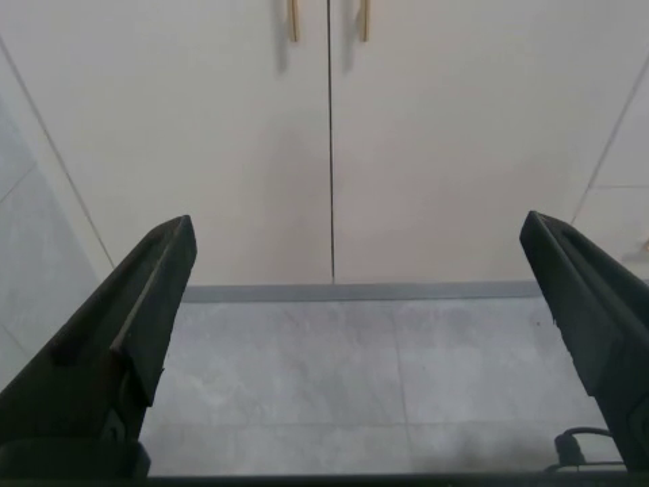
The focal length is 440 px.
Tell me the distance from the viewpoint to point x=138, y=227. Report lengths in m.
About 0.780m from the camera.
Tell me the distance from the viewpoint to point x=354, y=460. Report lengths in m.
About 0.752m from the camera.
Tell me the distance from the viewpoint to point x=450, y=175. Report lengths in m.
About 0.708m from the camera.
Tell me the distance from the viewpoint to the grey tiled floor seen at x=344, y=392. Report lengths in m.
About 0.842m from the camera.
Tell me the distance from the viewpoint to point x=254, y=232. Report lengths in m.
About 0.792m from the camera.
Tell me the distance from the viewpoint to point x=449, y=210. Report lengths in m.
About 0.759m from the camera.
